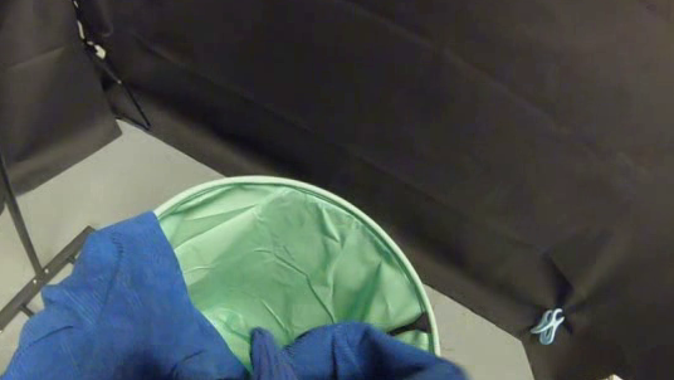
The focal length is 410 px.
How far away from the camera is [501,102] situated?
702 millimetres

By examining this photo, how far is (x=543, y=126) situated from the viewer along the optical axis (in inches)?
27.93

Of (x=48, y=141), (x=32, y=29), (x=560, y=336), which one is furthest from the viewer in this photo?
(x=560, y=336)

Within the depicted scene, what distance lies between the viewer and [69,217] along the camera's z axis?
672mm

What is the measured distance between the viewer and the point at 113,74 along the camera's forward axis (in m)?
0.760

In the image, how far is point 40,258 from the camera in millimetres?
599

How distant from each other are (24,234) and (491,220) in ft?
3.076

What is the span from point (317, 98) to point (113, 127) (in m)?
0.470

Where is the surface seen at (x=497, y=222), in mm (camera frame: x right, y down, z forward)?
(382, 72, 894)

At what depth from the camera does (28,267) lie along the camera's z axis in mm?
593

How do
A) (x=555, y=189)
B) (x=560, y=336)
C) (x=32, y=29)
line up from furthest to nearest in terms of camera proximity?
(x=560, y=336) → (x=555, y=189) → (x=32, y=29)

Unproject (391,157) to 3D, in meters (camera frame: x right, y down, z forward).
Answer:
(0.116, -0.077, 0.838)

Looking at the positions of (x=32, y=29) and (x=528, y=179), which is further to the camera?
(x=528, y=179)

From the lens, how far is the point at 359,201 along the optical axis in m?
0.942

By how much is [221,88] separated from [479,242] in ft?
2.342

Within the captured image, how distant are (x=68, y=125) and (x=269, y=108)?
439mm

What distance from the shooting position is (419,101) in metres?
0.737

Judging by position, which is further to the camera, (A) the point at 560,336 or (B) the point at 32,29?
(A) the point at 560,336

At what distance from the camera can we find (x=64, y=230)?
0.652 meters

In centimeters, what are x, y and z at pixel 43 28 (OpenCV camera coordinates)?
(-53.3, -39.2, 57.4)

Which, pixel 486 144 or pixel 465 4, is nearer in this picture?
pixel 465 4

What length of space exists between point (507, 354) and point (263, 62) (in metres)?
1.056

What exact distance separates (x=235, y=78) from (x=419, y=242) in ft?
1.997
